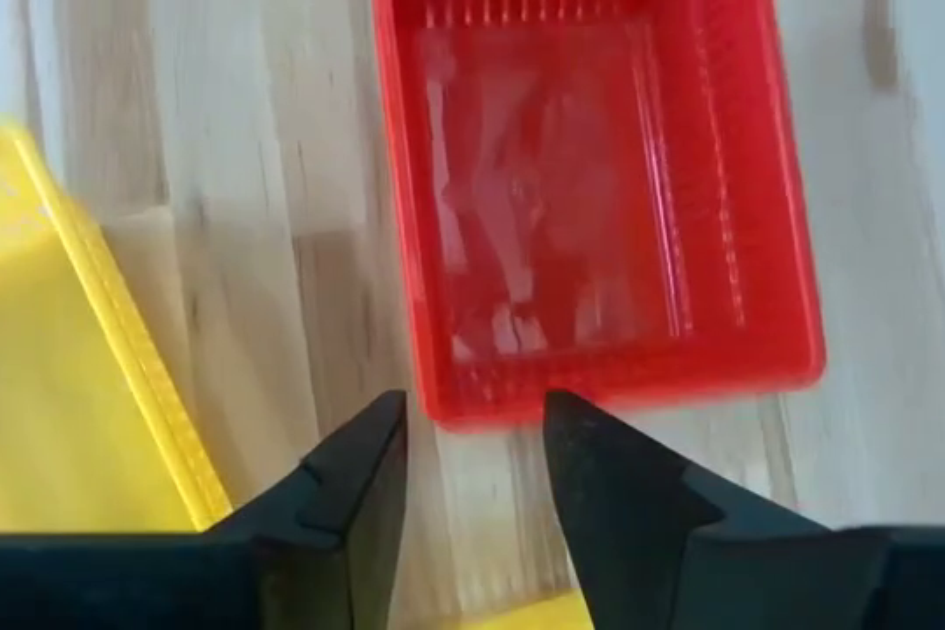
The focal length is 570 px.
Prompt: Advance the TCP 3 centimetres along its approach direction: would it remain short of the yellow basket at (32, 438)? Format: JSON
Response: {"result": true}

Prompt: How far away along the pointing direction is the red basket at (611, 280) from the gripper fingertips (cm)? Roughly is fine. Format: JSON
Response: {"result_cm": 12}

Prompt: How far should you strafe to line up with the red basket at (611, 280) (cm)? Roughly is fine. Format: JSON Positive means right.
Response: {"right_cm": 6}

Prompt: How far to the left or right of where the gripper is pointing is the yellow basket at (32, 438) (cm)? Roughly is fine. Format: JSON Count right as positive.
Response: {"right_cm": -16}

